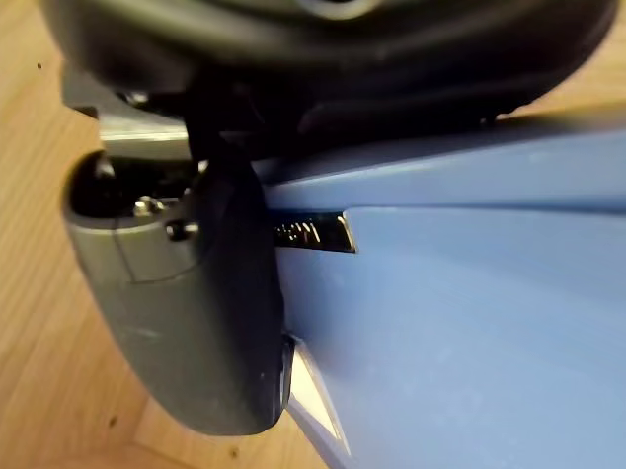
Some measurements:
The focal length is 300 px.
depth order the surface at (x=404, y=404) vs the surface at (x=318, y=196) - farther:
The surface at (x=404, y=404).
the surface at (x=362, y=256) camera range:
6.5 centimeters.
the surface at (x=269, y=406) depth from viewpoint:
7.5 centimeters.
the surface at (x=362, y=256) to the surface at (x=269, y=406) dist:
4.6 centimeters.
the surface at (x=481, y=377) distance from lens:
6.6 centimeters.
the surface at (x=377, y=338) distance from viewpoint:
7.5 centimeters.
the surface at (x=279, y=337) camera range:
7.9 centimeters.
